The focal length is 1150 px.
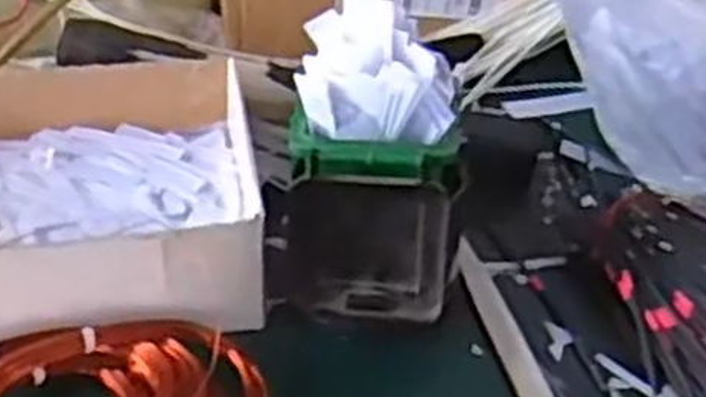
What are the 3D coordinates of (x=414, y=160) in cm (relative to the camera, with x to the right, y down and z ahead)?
(3.0, -1.9, 57.0)

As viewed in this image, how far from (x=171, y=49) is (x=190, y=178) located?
0.347ft

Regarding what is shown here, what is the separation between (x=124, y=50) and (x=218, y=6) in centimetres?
13.1

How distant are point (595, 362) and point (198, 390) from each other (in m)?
0.218

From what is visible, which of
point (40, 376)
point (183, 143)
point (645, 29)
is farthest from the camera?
point (183, 143)

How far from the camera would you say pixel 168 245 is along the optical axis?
1.966 ft

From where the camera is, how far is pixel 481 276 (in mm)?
688

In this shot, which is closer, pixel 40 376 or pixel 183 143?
pixel 40 376

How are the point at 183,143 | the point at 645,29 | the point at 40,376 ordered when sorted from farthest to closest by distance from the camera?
the point at 183,143
the point at 645,29
the point at 40,376

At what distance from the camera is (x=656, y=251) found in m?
0.664

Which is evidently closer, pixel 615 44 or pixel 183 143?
pixel 615 44

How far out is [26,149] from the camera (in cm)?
70.8

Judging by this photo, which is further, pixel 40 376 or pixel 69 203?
pixel 69 203

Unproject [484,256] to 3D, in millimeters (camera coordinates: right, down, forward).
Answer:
(80, 35, 714)

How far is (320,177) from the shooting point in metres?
0.585

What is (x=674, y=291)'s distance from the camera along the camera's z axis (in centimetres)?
64.7

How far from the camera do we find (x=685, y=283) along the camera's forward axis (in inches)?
25.55

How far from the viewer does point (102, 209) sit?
0.672 metres

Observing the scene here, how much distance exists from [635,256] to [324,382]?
191 mm

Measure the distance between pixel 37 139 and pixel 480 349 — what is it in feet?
1.007

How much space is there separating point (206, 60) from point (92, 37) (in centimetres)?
8.1

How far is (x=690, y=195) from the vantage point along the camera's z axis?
2.254 feet

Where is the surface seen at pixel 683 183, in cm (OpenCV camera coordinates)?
(19.3, -0.9, 68.9)
